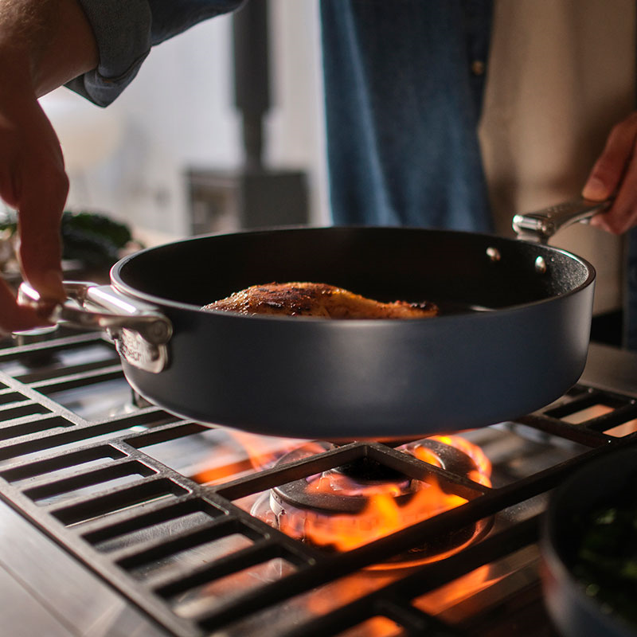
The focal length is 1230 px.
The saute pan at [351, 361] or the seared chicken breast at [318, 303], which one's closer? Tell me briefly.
The saute pan.
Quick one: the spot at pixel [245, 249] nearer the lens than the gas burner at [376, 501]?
No
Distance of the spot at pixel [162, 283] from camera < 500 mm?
No
